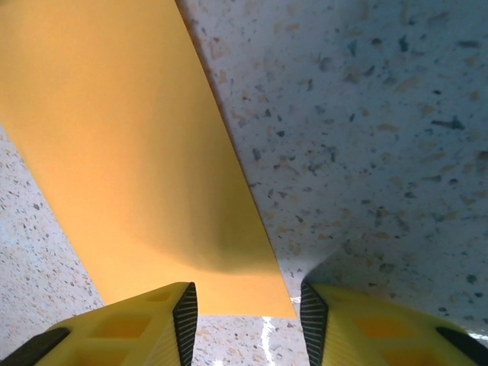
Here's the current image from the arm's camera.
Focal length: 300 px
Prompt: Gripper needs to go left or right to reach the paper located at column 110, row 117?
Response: Left for the paper located at column 110, row 117.

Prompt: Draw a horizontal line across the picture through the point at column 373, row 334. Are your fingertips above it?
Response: Yes.

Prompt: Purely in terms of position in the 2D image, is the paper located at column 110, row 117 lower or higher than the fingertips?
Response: In the 2D image, the paper located at column 110, row 117 appears higher than the fingertips.

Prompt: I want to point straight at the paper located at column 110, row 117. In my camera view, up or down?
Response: Up, in its own frame.

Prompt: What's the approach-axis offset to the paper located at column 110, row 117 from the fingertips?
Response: About 1.0 in along the axis.

